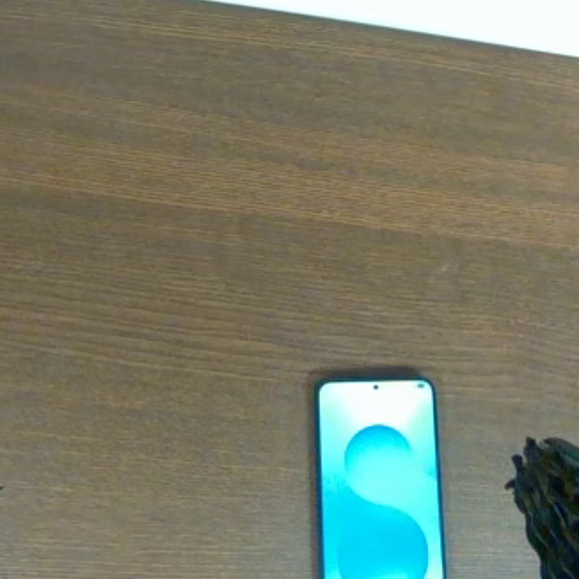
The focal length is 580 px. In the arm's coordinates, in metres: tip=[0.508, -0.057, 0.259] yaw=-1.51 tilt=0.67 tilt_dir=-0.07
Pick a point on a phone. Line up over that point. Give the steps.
Phone: pixel (377, 416)
Spot straight below the gripper: (218, 405)
Gap right in the picture ≈ 0.098 m
Gap up in the picture ≈ -0.006 m
Picture right, in the arm's axes = (cos(yaw), sin(yaw)) = (cos(-1.51), sin(-1.51)) = (0.061, -0.998)
Picture up, in the arm's axes = (-sin(yaw), cos(yaw)) = (0.998, 0.061)
Move = gap right · picture right + gap up · picture up = 0.098 · (0.061, -0.998) + (-0.006) · (0.998, 0.061) = (0.000, -0.098) m
New position = tip + move = (0.508, -0.057) + (0.000, -0.098) = (0.508, -0.155) m
Length of the move = √(0.000² + (-0.098)²) = 0.098 m
Already lined up (within 0.02 m)? 0.098 ≥ 0.02, so no
